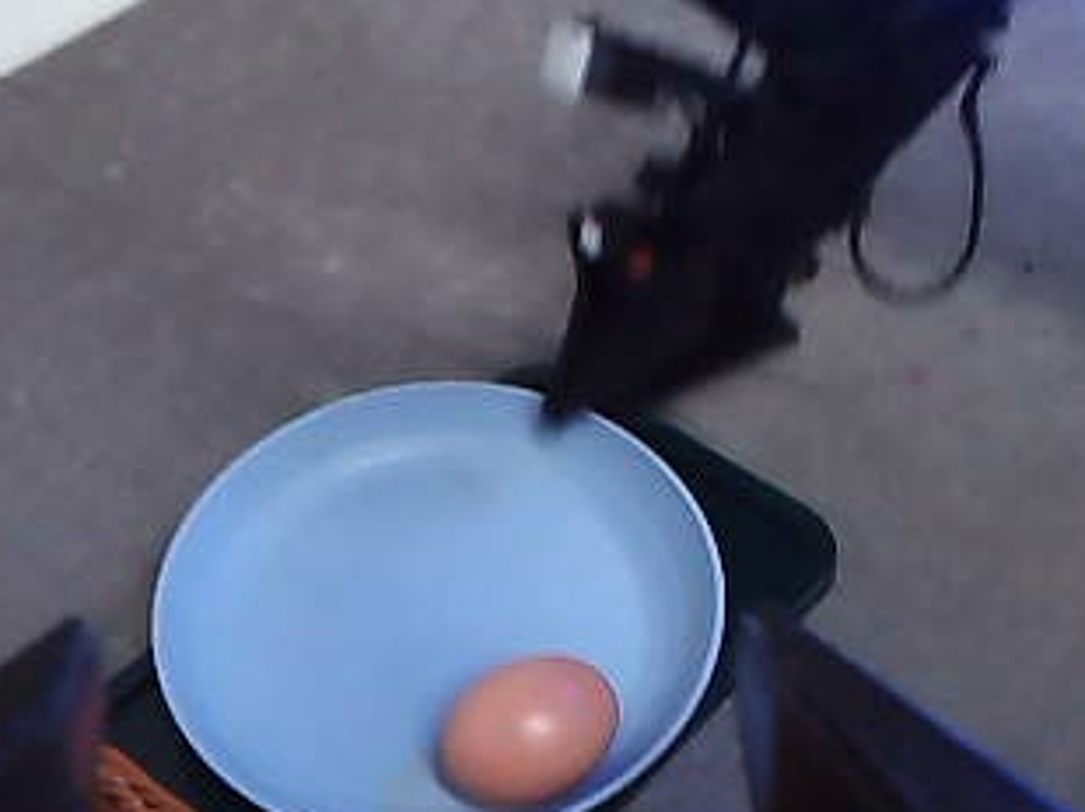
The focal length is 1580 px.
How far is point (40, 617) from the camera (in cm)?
61.0
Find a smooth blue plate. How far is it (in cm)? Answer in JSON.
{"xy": [418, 537], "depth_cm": 62.0}
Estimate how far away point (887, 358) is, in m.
0.683
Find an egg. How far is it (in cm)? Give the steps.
Position in the image: (526, 729)
Opposite edges: (465, 792), (591, 666)
Apparent span = √((591 − 465)² + (792 − 666)²) = 178 px
Actual span ≈ 5.8 cm
Distance from the camera = focal length × actual span ÷ apparent span = 1580 × 5.8 ÷ 178 = 51.5 cm
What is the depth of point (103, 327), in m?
0.741
